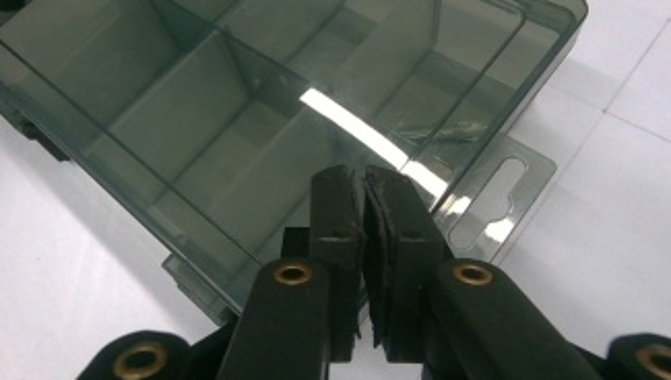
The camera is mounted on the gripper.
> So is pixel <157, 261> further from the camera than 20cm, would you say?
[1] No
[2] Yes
1
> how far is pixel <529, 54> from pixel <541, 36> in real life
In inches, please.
0.3in.
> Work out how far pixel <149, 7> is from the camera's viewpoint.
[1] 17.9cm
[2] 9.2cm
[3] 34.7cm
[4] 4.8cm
1
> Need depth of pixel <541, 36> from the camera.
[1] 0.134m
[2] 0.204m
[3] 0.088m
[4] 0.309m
1
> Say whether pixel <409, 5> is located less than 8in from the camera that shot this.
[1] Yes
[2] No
1
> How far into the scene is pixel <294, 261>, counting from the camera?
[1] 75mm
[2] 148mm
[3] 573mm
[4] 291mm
1
